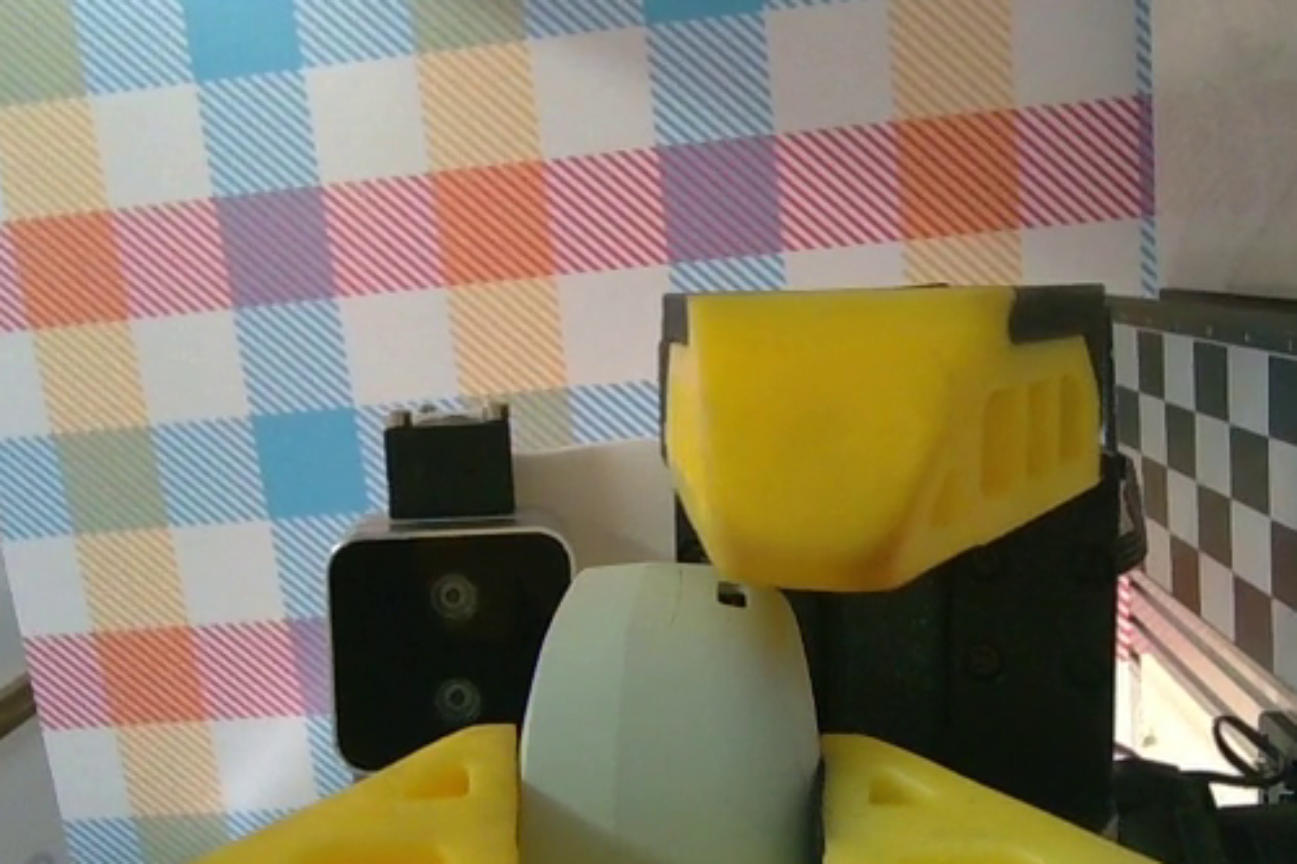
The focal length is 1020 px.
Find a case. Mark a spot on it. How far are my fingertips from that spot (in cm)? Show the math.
Where the fingertips would meet: at (670, 792), depth: about 9.3 cm
Case: at (667, 795), depth: about 8.0 cm
Forward = object depth - fingertip depth = 8.0 - 9.3 = -1.3 cm
Right of the fingertips: about 0.0 cm
Down from the fingertips: about -0.5 cm
Distance = sqrt(forward^2 + right^2 + down^2) = sqrt((-1.3)^2 + 0.0^2 + (-0.5)^2) = 1.4 cm
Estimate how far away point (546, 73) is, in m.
0.758
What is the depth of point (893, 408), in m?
0.088
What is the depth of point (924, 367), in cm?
8.8
